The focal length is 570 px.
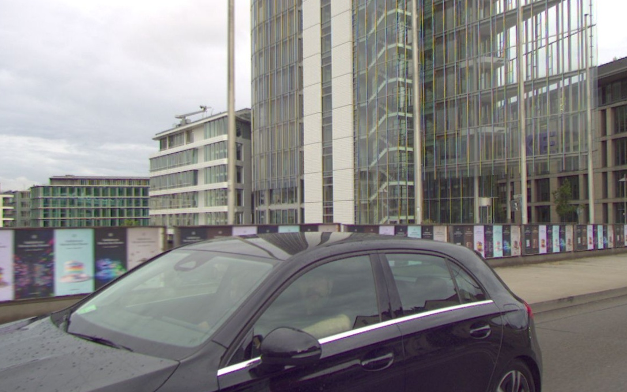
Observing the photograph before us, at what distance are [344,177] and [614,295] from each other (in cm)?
5764

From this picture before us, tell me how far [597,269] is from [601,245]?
22.9 feet

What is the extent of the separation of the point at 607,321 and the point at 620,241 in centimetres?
1616

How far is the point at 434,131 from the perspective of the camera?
66.2 m

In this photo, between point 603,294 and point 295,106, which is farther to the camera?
point 295,106

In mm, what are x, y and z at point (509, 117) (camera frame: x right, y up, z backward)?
(21455, 8190, -63765)

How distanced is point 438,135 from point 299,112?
19342mm

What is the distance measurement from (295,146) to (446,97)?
2076cm

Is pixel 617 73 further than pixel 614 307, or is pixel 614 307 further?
pixel 617 73

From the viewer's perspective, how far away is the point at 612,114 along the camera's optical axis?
69.8m

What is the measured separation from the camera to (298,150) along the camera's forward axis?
76057mm

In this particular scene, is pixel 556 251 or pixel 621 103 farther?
pixel 621 103

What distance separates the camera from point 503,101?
215ft

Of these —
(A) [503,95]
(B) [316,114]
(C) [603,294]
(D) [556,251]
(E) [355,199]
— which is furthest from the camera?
(B) [316,114]

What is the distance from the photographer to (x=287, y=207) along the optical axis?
78.7 metres

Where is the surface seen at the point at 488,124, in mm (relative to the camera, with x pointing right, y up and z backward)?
(18747, 7347, -62137)

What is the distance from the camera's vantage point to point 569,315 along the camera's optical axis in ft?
29.0

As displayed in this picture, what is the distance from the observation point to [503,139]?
6533 centimetres

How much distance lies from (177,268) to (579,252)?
19186 millimetres

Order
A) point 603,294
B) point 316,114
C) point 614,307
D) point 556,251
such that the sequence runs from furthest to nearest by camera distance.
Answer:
point 316,114
point 556,251
point 603,294
point 614,307

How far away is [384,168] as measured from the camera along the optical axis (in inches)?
2631

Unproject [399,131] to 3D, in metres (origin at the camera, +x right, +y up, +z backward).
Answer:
(9.27, 6.62, -62.19)

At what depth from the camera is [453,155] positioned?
210 feet
